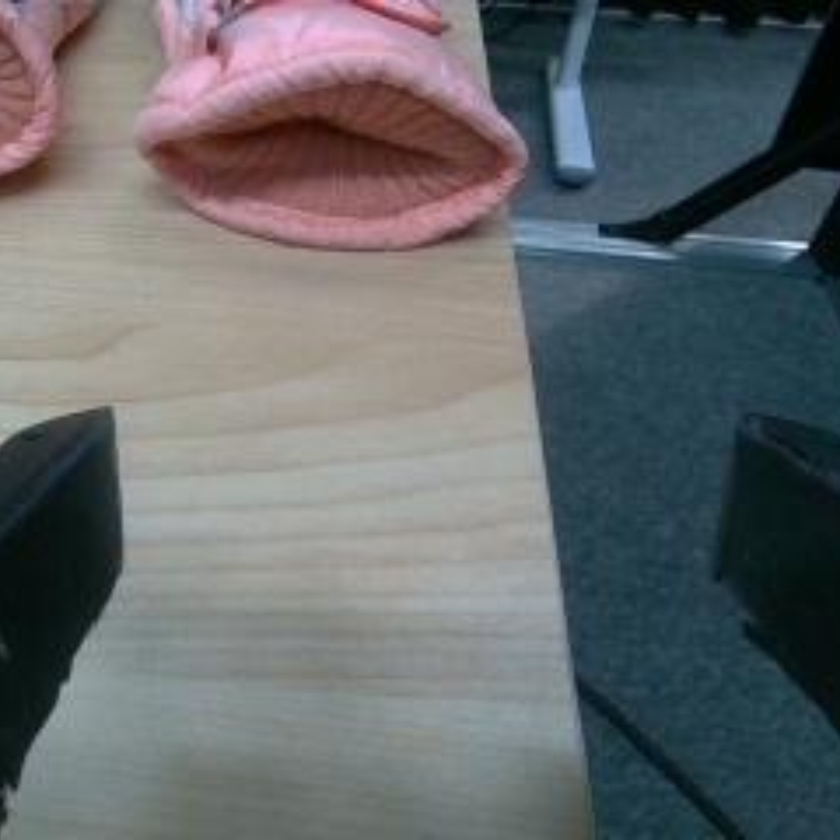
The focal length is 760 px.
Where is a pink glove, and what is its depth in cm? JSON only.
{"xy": [323, 131], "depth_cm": 20.2}
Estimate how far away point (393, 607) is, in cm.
13.3
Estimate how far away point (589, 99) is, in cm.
161.9
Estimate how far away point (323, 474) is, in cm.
15.3
